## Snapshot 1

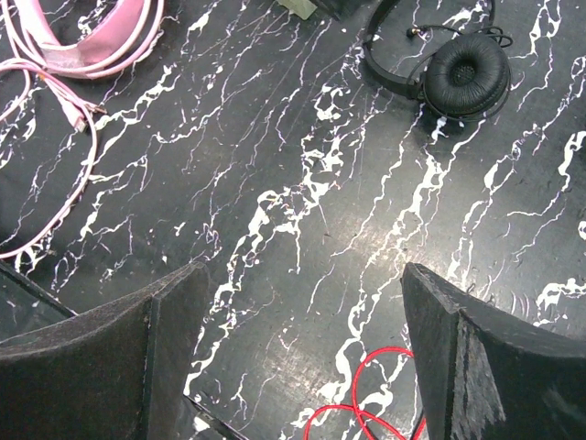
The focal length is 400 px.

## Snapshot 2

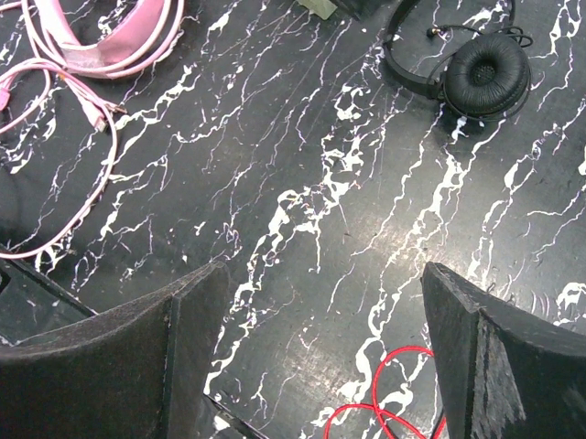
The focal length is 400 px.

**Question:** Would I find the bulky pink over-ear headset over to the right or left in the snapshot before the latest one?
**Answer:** Left

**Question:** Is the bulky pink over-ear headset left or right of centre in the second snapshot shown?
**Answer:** Left

